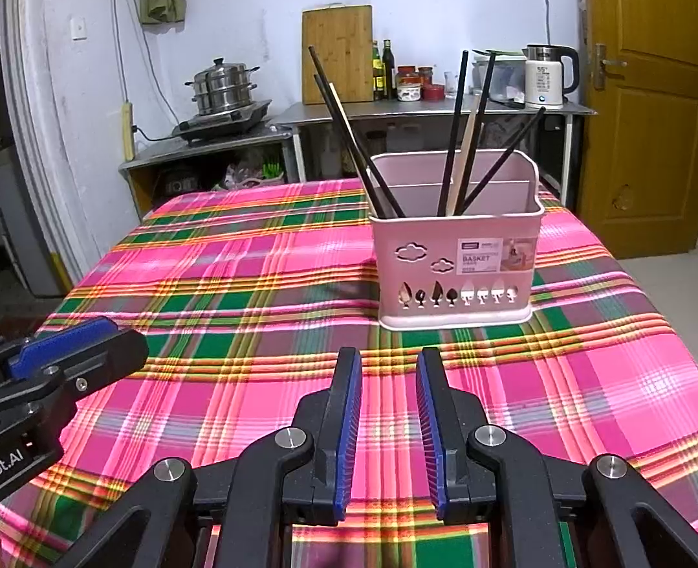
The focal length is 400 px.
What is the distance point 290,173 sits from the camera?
1.400 metres

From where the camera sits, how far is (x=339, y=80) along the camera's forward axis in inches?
60.85

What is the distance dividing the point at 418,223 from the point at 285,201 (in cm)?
42.9

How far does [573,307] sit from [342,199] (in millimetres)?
420

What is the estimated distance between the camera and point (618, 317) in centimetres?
31.8

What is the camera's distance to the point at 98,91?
3.803 feet

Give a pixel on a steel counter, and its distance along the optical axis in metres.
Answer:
(427,109), 1.277 metres

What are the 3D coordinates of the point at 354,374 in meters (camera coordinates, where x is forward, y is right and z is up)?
(0.104, 0.001, -0.024)

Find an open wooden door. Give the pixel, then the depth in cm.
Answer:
(640,54), 105.8 cm

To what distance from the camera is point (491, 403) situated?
27.8 cm

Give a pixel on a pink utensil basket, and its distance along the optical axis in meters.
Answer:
[456,254], 0.319 meters

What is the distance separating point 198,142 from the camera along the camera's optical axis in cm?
137.9

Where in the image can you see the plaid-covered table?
[233, 280]

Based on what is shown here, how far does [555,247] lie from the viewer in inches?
17.35

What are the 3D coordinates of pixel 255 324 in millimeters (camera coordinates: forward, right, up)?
(398, -95, -42)

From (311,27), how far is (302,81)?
0.842 ft

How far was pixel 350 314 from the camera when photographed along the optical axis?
390 millimetres

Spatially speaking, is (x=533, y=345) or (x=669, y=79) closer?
(x=533, y=345)

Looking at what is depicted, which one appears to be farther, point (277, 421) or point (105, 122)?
point (105, 122)

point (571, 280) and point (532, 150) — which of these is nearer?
point (571, 280)

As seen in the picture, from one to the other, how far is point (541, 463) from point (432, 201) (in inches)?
11.72
